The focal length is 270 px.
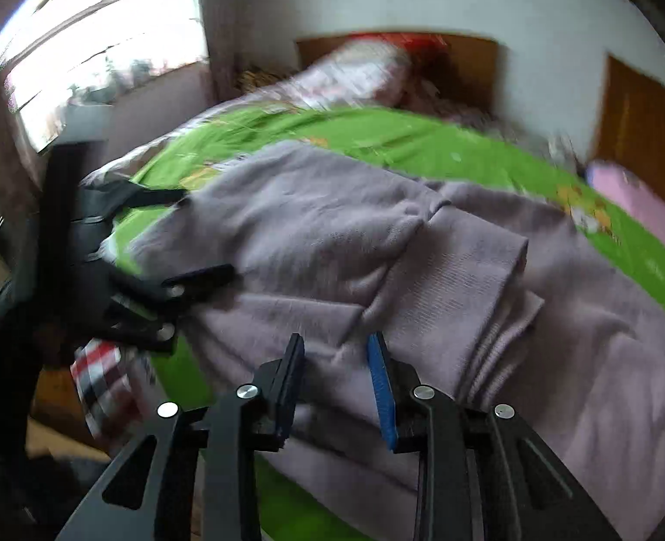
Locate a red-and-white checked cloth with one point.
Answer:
[99, 380]

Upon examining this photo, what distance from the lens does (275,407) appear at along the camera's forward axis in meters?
0.074

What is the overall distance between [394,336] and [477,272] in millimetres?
53

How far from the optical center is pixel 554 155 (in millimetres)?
784

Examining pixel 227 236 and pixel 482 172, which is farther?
pixel 482 172

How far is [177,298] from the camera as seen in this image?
134 millimetres

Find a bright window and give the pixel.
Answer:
(99, 46)

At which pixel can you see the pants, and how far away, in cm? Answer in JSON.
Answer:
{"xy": [321, 224], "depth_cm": 15.5}

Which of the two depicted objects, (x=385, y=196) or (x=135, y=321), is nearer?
(x=135, y=321)

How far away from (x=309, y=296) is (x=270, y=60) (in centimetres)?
259.2

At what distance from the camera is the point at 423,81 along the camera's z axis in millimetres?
1100

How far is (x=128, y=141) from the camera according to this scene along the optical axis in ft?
4.647

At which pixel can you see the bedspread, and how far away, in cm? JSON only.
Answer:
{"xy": [403, 137], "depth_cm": 37.9}

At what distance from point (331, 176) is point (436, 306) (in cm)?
13.0

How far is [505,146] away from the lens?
36.1cm

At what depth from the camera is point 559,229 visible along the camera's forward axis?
166 millimetres

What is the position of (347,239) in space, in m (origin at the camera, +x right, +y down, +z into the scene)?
(0.008, -0.017, 0.142)

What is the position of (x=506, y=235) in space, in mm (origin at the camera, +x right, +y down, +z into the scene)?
(98, -20, 130)

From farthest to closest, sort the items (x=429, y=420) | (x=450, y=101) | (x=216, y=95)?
(x=216, y=95) > (x=450, y=101) > (x=429, y=420)

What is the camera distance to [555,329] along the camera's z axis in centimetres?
11.7

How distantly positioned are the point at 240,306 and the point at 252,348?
28mm
